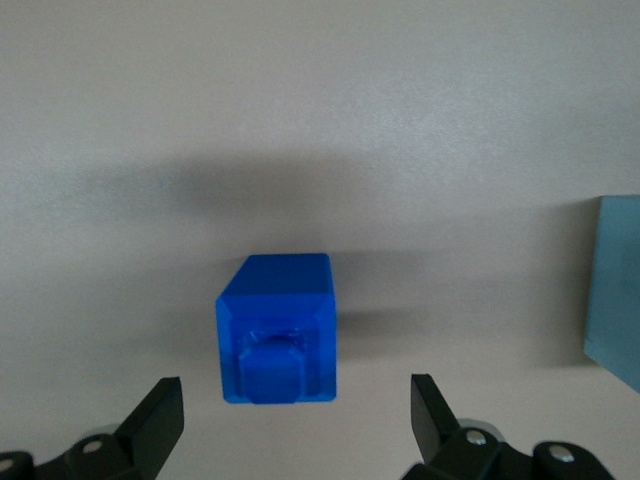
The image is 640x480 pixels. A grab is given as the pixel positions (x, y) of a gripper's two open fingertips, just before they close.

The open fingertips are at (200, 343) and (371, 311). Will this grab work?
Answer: Yes

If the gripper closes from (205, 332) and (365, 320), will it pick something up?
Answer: Yes

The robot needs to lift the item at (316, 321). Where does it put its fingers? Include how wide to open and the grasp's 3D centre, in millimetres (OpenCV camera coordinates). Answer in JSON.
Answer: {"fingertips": [[206, 328], [361, 322]], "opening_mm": 68, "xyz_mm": [-18, 37, 168]}

